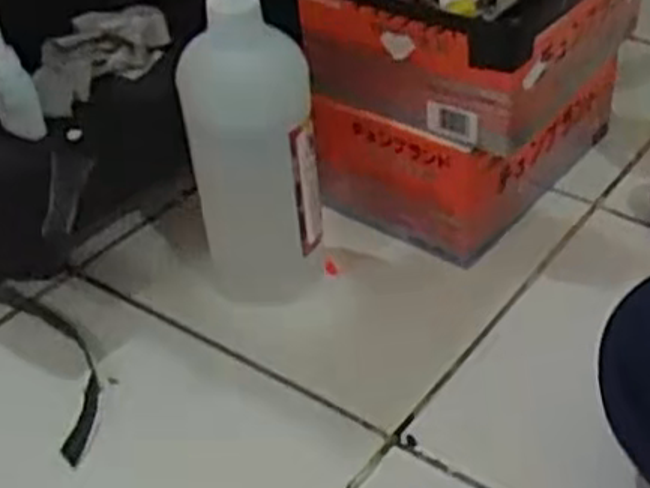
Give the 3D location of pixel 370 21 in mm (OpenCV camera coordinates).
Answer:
(32, -156, 683)

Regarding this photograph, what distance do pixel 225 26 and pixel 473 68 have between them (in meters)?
0.165

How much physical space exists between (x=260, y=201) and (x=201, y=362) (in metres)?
0.121

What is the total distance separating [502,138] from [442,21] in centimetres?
9.7

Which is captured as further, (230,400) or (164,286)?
(164,286)

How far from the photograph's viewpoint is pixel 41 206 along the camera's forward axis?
657 millimetres

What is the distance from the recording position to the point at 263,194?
0.721 metres

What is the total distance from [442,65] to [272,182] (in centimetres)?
14.8

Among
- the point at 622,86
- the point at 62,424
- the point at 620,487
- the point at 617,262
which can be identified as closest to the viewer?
the point at 620,487

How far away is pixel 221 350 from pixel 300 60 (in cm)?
21.4

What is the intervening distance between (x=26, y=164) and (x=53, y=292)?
0.141 metres

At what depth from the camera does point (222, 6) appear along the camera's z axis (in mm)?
616

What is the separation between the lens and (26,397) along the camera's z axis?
0.693 meters

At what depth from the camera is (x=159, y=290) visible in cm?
76.7

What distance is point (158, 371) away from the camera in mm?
699

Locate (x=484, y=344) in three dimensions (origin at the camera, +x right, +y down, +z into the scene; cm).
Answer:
(11.6, 7.3, 70.5)

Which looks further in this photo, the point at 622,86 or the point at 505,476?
the point at 622,86

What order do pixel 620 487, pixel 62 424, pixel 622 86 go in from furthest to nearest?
1. pixel 622 86
2. pixel 62 424
3. pixel 620 487

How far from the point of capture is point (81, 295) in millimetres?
769

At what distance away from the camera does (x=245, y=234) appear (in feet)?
2.460

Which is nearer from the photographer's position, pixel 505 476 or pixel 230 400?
pixel 505 476

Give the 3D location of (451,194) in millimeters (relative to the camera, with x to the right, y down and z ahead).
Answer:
(95, -38, 730)

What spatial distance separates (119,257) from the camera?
2.695 ft
